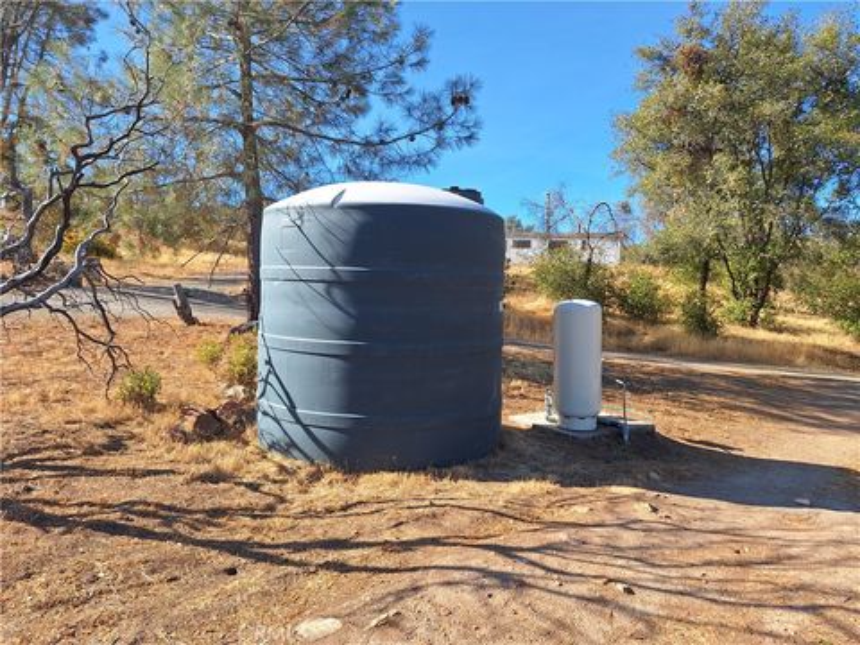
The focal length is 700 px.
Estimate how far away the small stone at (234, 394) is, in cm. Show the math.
Edges: (223, 393), (247, 393)
Physical size ≈ 26.5 cm
Size in pixels = 247 - 223 = 24 px
Distance from the camera = focal length × physical size / size in pixels = 700 × 26.5 / 24 = 772.9 cm
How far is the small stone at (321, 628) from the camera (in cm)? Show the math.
Edges: (294, 632), (343, 623)
Physical size ≈ 21.5 cm
Size in pixels = √((343 - 294)² + (632 - 623)²) = 50 px
Distance from the camera = focal length × physical size / size in pixels = 700 × 21.5 / 50 = 301.0 cm
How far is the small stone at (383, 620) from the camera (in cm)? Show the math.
Edges: (367, 627), (400, 612)
Physical size ≈ 16.2 cm
Size in pixels = √((400 - 367)² + (627 - 612)²) = 36 px
Distance from the camera = focal length × physical size / size in pixels = 700 × 16.2 / 36 = 315.0 cm
